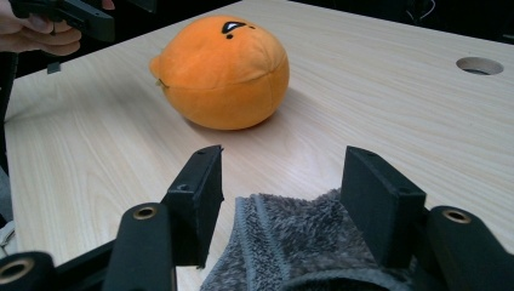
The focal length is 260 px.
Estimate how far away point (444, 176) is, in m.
0.221
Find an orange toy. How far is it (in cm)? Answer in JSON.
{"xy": [220, 67], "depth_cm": 22.6}
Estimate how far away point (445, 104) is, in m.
0.290
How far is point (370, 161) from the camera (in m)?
0.087
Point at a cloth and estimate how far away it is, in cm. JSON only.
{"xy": [297, 249], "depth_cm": 15.4}
